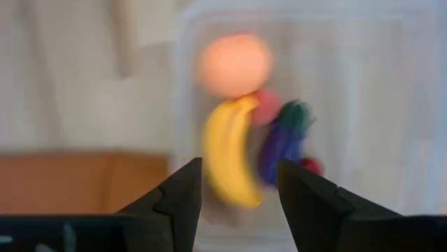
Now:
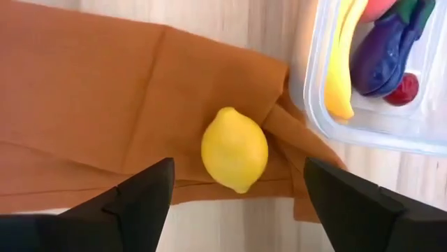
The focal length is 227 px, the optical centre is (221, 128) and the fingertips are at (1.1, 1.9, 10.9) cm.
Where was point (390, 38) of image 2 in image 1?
[277, 141]
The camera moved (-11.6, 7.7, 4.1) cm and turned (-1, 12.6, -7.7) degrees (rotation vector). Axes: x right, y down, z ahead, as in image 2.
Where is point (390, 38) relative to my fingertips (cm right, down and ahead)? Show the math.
In image 1: (277, 141)
Lens distortion: small
With the camera's turn undone = (277, 141) rotated by (1, -12.6, 7.7) degrees = (224, 141)
Disparity in x = 224 - 390 = -166 px
Pixels from centre = 224 - 221 = 3 px
Depth = (focal length * move right - pixels from centre * move ahead) / disparity = (227 * (-11.6) - 3 * 4.1) / (-166) = (-2633.2 - 12.3) / (-166) = -2645.5 / (-166) = 15.9 cm
Right of the camera: about 12.1 cm
Down from the camera: about -6.4 cm
From the fingertips = (right, down, depth) - fingertips = (12.1, -6.4, 15.9) - (1.1, 1.9, 10.9) = (11.0, -8.3, 5.0) cm
Would closing now pinch that exact spot? no
